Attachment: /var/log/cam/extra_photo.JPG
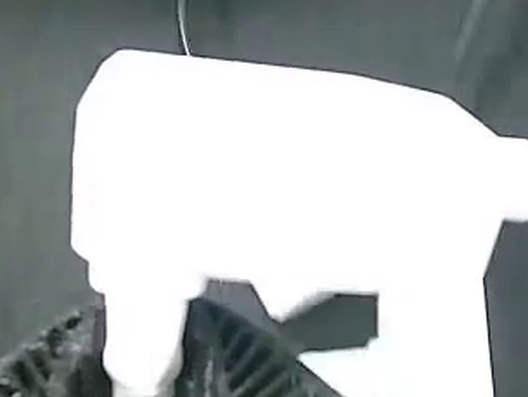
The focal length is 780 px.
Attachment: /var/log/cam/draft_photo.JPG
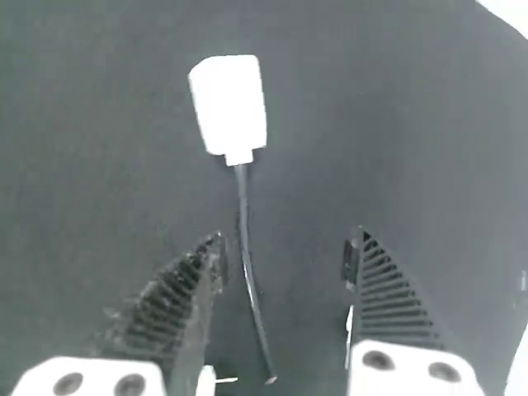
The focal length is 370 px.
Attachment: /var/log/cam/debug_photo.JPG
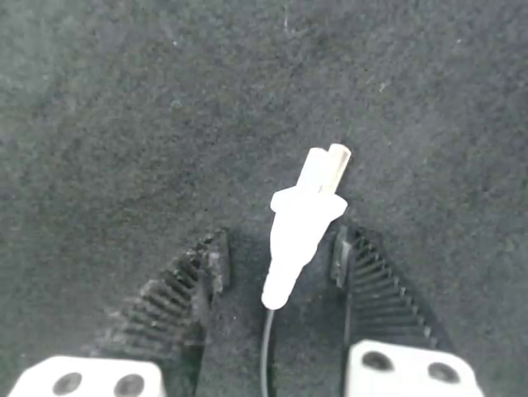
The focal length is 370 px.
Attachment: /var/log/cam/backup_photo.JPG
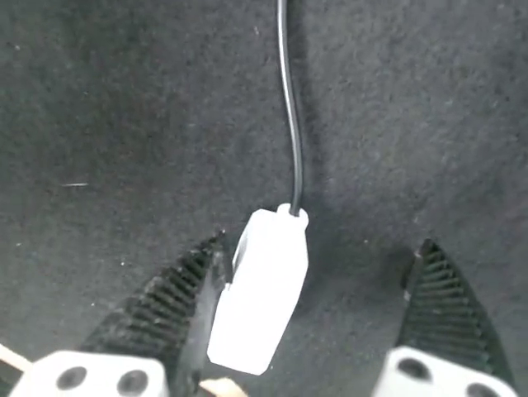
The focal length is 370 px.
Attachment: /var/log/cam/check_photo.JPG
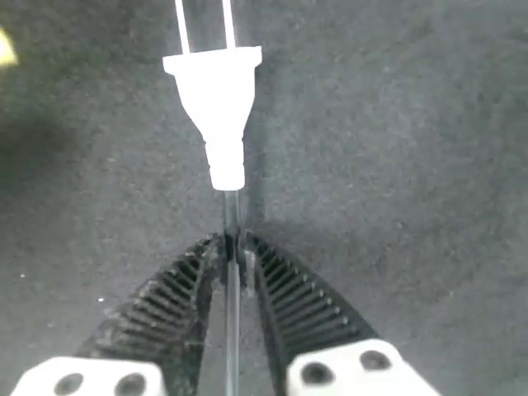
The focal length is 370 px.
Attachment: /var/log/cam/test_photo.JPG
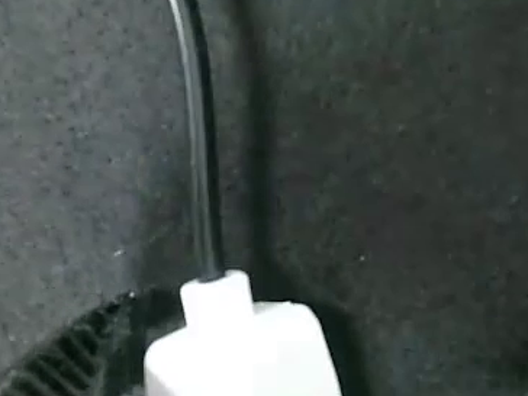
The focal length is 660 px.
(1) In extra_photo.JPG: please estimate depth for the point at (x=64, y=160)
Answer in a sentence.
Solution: Seen from the camera, the point at (x=64, y=160) lies at a depth of 23.1 cm.
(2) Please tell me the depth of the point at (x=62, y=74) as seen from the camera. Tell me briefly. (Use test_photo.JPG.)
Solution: The camera depth at the point at (x=62, y=74) is 10.8 cm.
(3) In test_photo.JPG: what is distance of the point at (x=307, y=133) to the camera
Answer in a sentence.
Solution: The picture puts the point at (x=307, y=133) at a depth of 10.6 cm.
